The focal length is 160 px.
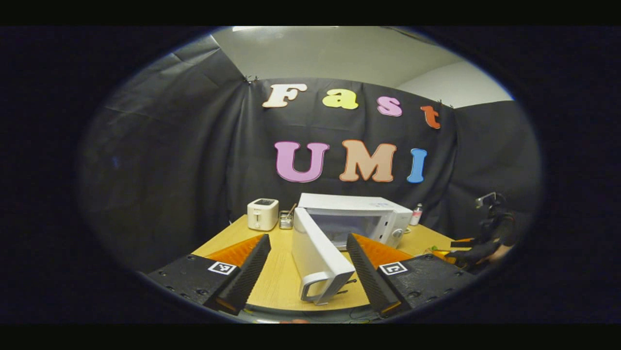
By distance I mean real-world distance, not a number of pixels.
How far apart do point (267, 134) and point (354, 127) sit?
1.743 feet

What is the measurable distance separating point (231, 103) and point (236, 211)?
803mm

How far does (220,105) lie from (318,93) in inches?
24.29

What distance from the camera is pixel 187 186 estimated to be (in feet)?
1.89

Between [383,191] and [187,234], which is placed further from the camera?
[383,191]

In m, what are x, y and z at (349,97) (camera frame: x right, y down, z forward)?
(0.250, -0.592, 0.861)

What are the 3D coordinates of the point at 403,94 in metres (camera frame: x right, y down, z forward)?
(0.678, -0.692, 0.822)

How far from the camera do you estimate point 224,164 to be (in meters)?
0.85

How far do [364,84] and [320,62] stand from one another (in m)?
0.64

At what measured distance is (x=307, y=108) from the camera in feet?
2.84

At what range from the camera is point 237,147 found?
0.86 meters

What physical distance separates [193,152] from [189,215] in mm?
357

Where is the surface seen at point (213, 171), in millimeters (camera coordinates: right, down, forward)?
(-561, -40, 763)

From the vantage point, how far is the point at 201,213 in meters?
0.67

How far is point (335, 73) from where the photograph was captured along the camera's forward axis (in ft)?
3.64

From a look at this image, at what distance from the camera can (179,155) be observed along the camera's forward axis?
0.51m

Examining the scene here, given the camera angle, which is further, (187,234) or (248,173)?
(248,173)

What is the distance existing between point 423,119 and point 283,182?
1078mm

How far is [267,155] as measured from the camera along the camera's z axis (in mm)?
879

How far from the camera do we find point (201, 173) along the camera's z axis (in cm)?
66.8
